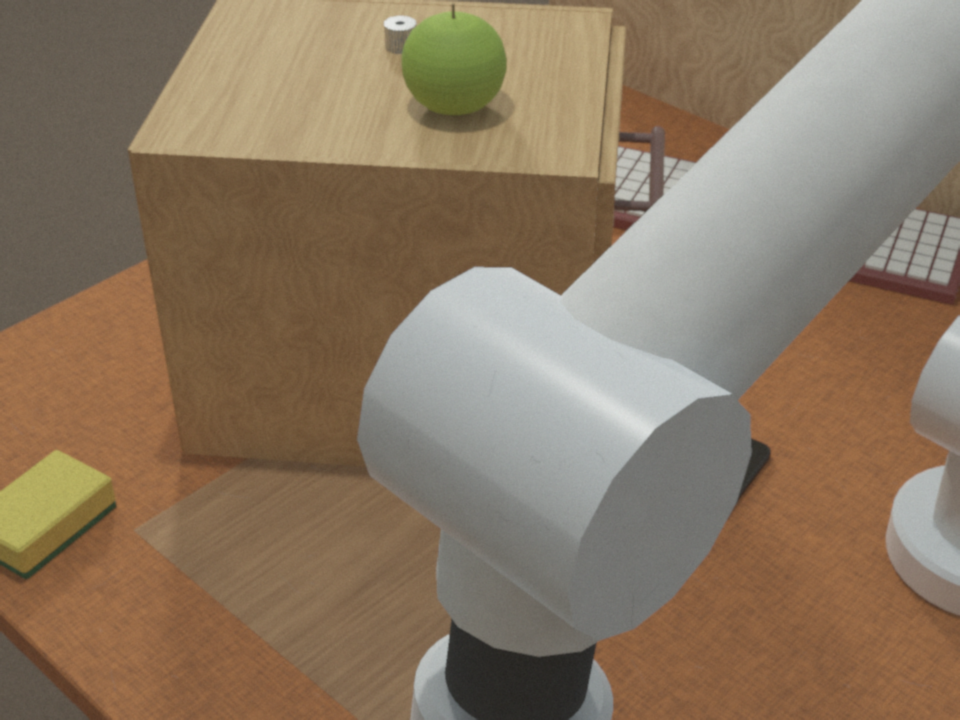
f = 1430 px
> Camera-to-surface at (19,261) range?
2557 mm
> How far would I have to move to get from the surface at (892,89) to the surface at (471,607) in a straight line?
259 mm
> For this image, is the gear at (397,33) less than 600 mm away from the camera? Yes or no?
no
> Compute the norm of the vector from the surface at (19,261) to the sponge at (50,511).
1639 mm
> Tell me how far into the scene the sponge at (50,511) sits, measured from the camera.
1027 mm
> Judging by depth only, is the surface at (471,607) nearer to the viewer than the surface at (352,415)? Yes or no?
yes
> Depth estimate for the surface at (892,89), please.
559 mm
